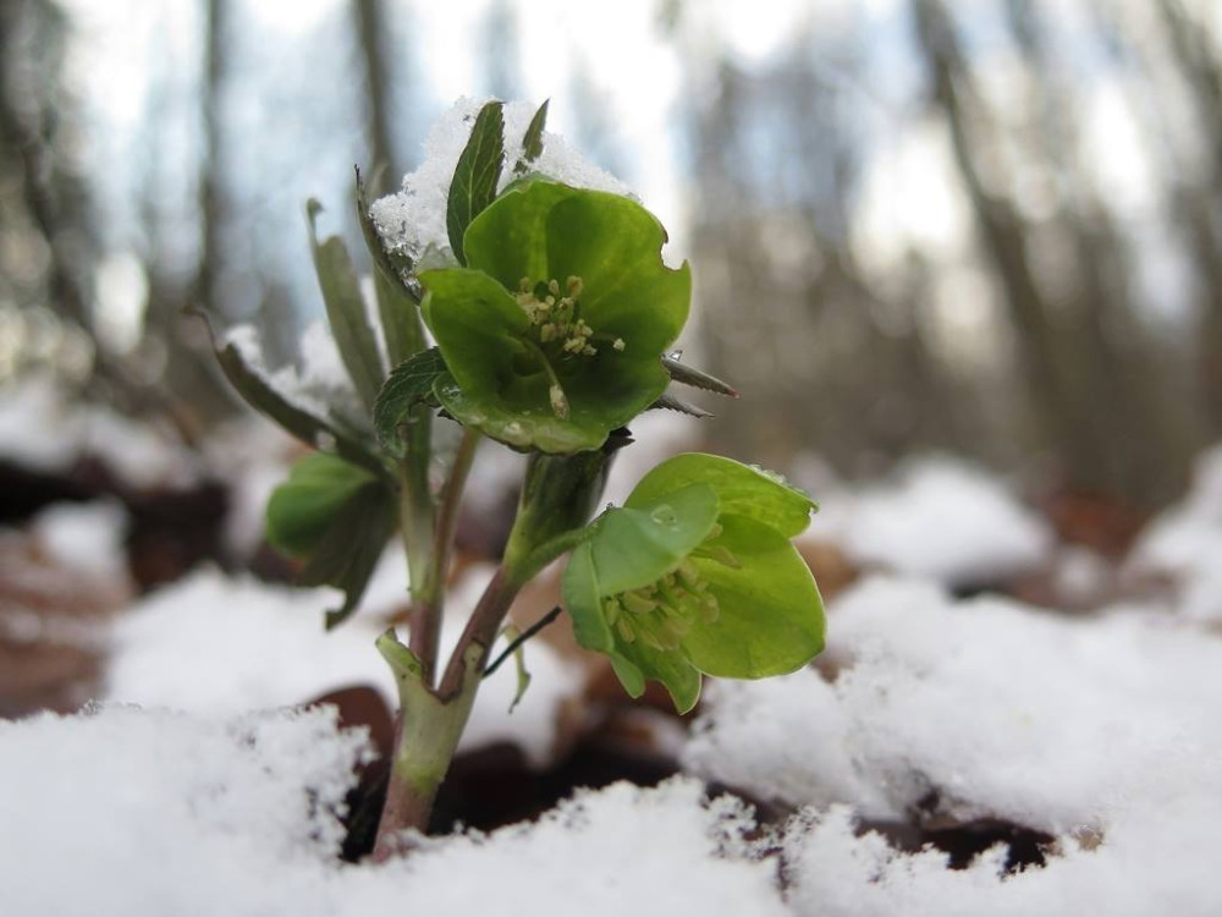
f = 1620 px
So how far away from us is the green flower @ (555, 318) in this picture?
Approx. 26.8 cm.
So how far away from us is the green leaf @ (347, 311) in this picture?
Approx. 29.7 cm.
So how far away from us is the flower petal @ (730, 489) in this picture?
Approx. 26.2 cm.
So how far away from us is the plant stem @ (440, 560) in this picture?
Approx. 28.4 cm.
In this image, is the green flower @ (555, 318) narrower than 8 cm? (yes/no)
Yes.
